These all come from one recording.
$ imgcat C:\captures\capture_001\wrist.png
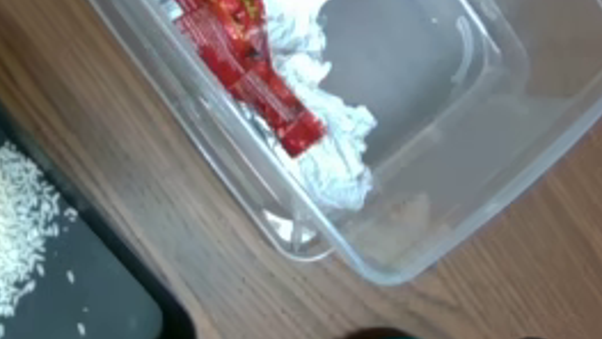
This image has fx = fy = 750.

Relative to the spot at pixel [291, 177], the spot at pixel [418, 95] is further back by 117 millimetres.
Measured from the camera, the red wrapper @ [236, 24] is 372 millimetres away.
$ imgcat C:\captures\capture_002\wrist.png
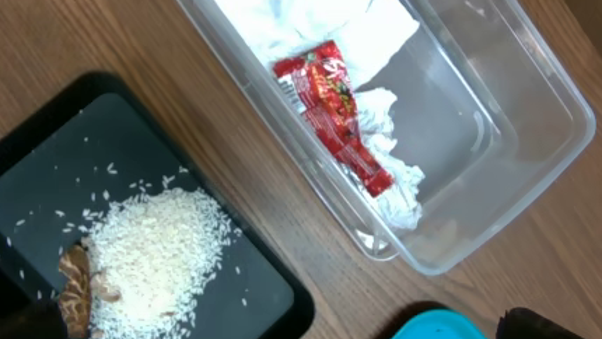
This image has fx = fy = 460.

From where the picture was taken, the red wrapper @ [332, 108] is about 374 millimetres away.
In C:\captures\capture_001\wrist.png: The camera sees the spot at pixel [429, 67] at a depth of 457 millimetres.
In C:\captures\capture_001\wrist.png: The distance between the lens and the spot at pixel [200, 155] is 413 millimetres.
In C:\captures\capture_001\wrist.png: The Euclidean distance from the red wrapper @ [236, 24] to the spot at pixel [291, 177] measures 88 millimetres.
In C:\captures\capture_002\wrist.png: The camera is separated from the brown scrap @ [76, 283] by 353 millimetres.
